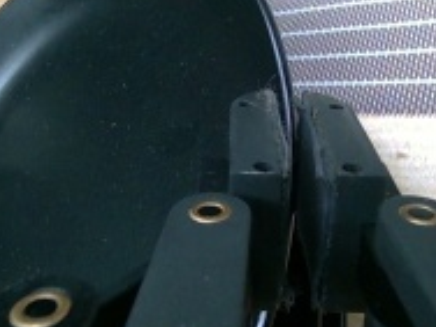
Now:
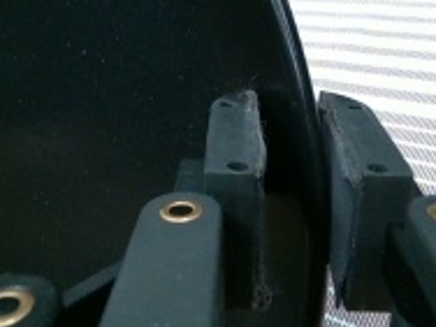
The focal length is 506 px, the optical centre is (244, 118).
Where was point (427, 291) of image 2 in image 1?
on the gripper
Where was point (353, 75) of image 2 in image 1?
out of view
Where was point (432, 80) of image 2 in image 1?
out of view
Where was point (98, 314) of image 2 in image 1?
on the gripper
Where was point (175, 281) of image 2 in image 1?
on the gripper
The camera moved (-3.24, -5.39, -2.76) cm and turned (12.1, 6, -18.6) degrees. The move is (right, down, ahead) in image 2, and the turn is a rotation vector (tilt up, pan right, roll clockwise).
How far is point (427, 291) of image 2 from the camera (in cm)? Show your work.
In image 1: it moves with the camera, so can't triangulate
Depth by eye ≈ 6.3 cm
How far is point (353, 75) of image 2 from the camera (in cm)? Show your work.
In image 1: out of view, so can't triangulate
Depth by eye ≈ 35.0 cm
